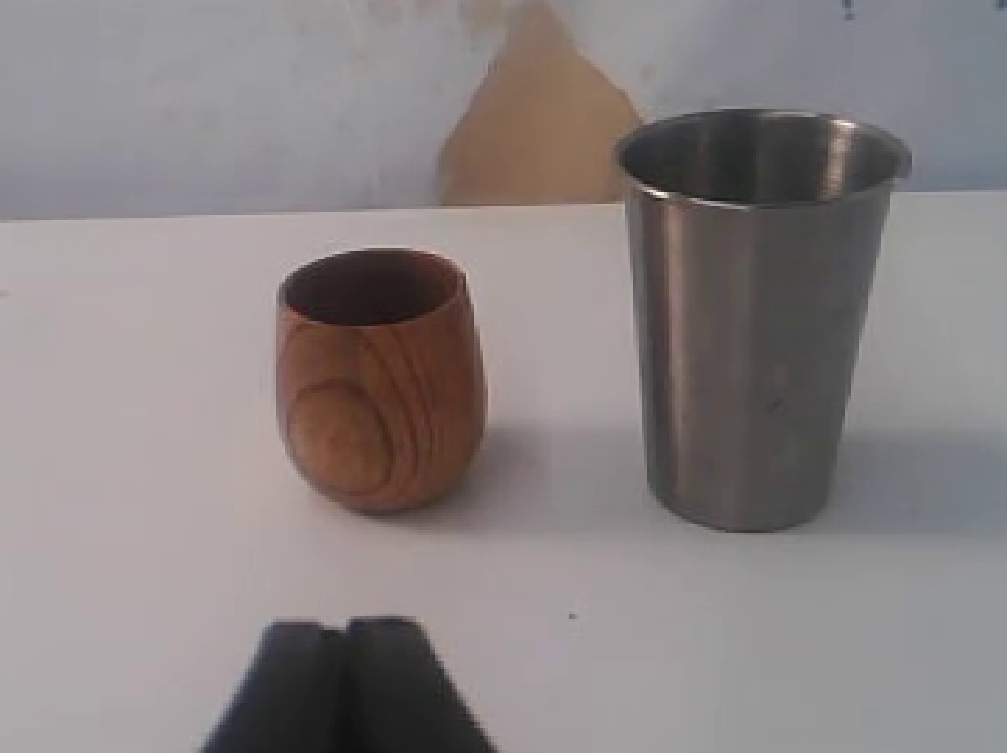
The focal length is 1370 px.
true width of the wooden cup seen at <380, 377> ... 2.8in
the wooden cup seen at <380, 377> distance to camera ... 17.4in
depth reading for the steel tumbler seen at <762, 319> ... 16.1in
